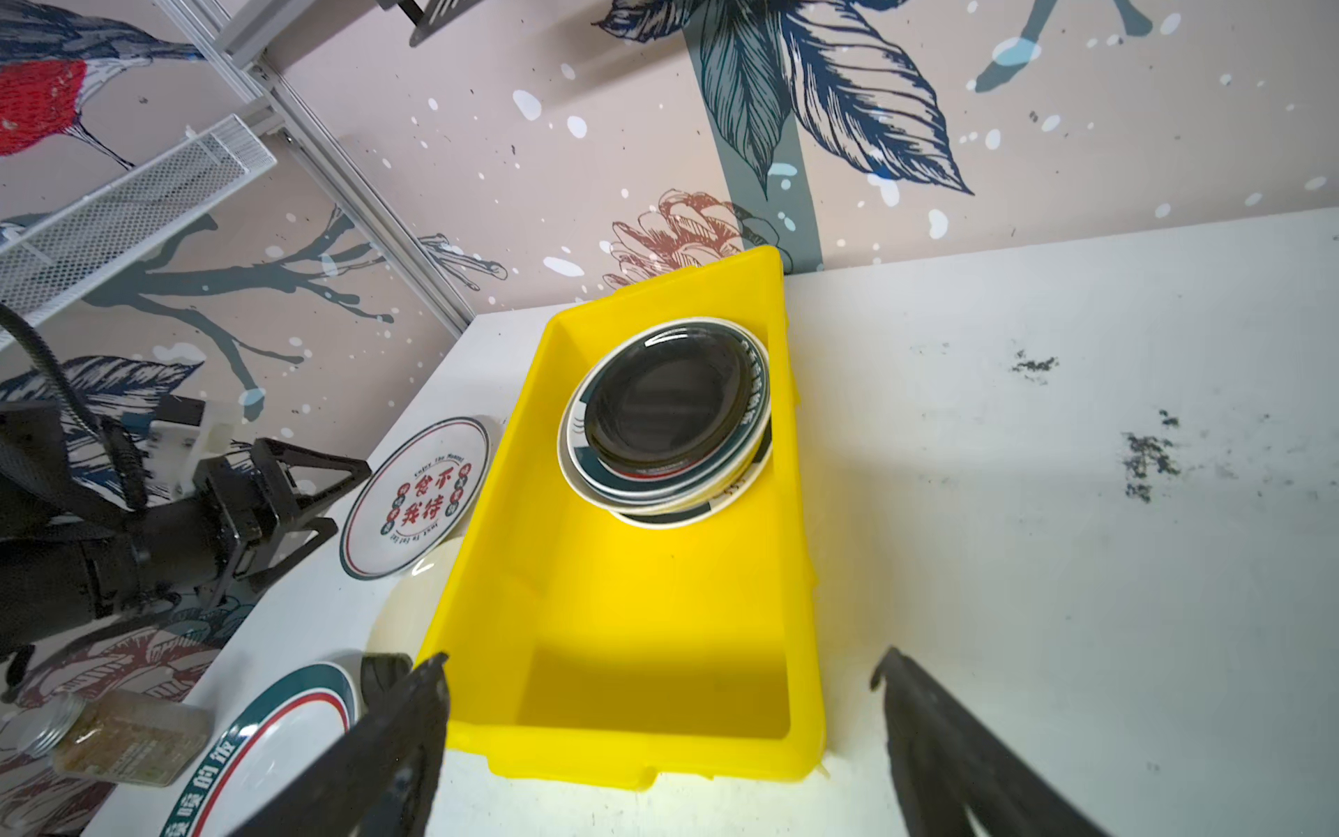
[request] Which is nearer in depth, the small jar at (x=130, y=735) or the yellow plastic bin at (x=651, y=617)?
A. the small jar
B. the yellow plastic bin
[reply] B
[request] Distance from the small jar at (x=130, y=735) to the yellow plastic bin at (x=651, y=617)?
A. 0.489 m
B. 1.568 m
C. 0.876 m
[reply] A
